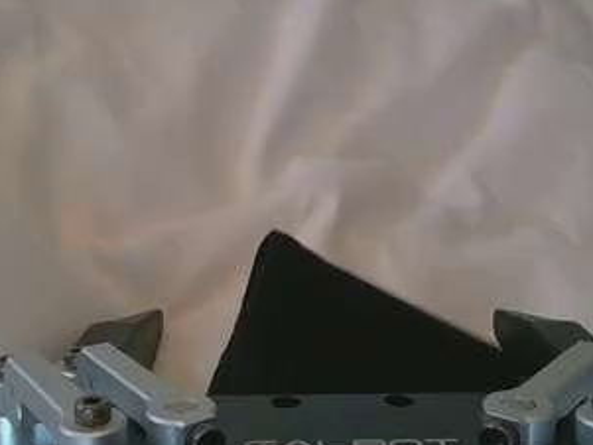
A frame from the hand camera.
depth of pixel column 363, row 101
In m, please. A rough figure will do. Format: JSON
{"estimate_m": 0.35}

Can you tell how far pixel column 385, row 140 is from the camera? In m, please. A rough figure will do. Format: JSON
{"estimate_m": 0.33}

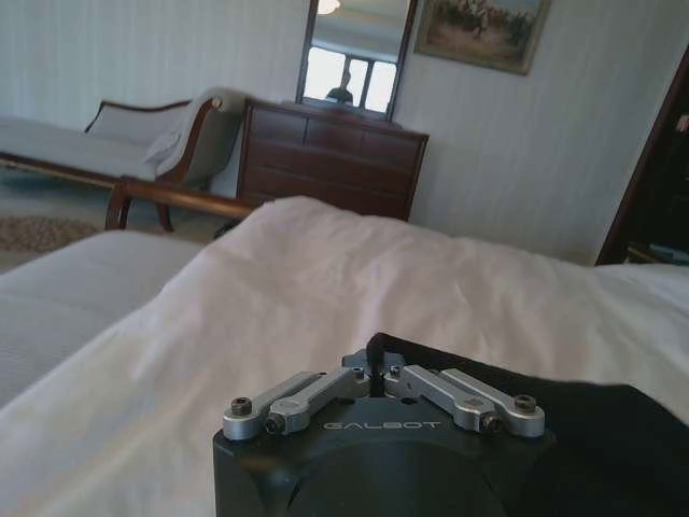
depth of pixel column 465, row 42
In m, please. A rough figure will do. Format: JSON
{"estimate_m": 2.88}

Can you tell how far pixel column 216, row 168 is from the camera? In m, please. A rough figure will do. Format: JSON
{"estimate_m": 2.97}

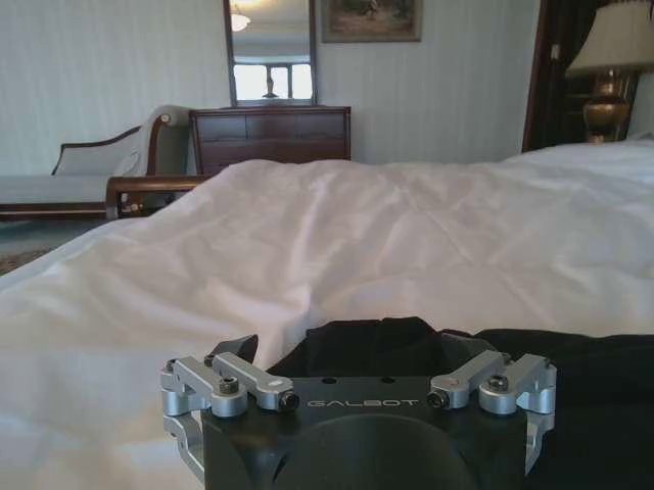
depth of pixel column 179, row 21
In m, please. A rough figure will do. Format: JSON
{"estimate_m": 3.13}

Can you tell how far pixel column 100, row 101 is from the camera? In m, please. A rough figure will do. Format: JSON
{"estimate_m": 3.27}

